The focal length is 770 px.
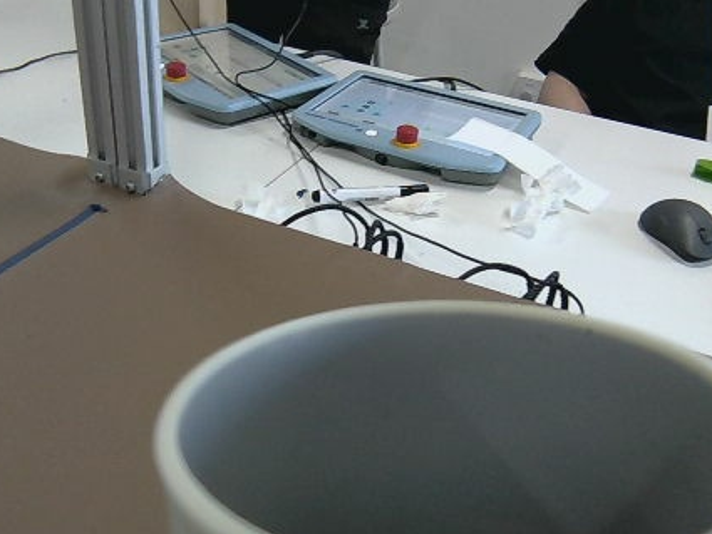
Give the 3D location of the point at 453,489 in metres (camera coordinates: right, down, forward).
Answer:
(0.017, 0.040, 0.138)

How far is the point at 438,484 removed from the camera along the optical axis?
13.7 cm

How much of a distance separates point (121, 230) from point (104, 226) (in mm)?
14

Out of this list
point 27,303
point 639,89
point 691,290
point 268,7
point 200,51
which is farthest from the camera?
point 268,7

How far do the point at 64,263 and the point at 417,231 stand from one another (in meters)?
0.40

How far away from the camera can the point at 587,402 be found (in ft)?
0.42

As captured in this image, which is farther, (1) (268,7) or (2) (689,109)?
(1) (268,7)

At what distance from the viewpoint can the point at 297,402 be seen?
0.12 meters

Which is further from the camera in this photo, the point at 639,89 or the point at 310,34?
the point at 310,34

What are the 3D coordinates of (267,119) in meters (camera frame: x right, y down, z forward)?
(-0.124, -0.206, 1.088)

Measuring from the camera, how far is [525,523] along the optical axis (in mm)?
135

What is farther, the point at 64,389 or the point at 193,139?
the point at 193,139

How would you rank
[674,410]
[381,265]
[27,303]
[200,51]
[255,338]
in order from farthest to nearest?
[200,51] > [381,265] > [27,303] > [255,338] > [674,410]

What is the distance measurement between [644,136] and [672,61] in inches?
9.70

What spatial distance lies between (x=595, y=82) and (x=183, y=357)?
110.3 centimetres

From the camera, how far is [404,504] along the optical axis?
0.14 meters

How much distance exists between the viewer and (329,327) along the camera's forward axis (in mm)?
132

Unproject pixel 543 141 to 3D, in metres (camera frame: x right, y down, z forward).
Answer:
(0.267, -0.179, 1.107)

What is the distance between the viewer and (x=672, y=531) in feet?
0.35

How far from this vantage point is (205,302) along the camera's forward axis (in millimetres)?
565

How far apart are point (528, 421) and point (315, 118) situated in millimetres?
930

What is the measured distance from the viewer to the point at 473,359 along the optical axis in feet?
0.44

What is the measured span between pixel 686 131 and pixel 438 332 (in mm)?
1291
